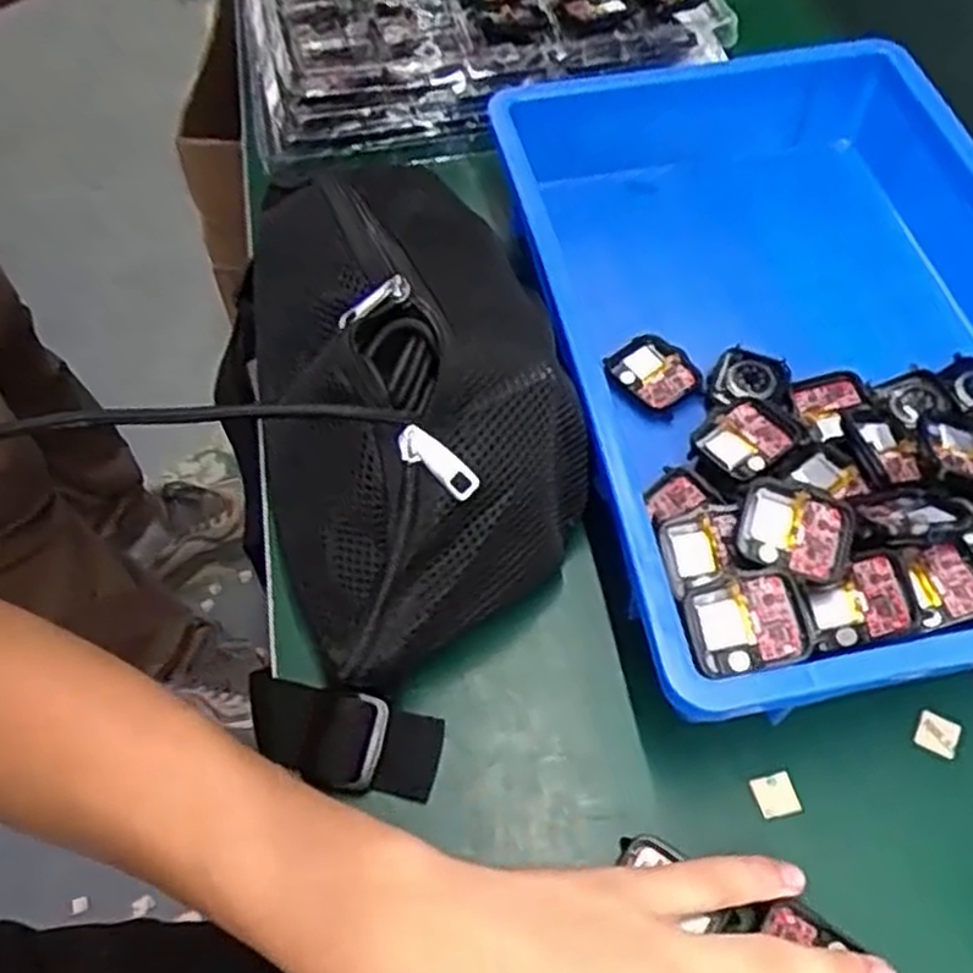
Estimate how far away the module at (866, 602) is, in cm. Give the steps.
Endpoints: (809, 621), (906, 590)
True size ≈ 3.9 cm
Size in the image = √((906 − 809)² + (621 − 590)²) = 102 px
Focal length ≈ 900 px
Distance from the camera = focal length × true size ÷ size in the image = 900 × 3.9 ÷ 102 = 34.4 cm
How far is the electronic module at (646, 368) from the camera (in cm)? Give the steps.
Endpoints: (629, 341), (675, 406)
True size ≈ 4.1 cm
Size in the image = √((675 − 629)² + (406 − 341)²) = 80 px
Distance from the camera = focal length × true size ÷ size in the image = 900 × 4.1 ÷ 80 = 46.1 cm
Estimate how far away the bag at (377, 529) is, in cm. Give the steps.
Endpoints: (333, 172), (454, 641)
True size ≈ 21.7 cm
Size in the image = √((454 − 333)² + (641 − 172)²) = 484 px
Distance from the camera = focal length × true size ÷ size in the image = 900 × 21.7 ÷ 484 = 40.4 cm
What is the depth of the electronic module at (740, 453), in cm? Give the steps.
Endpoints: (705, 476), (780, 412)
True size ≈ 4.6 cm
Size in the image = √((780 − 705)² + (476 − 412)²) = 99 px
Distance from the camera = focal length × true size ÷ size in the image = 900 × 4.6 ÷ 99 = 41.8 cm
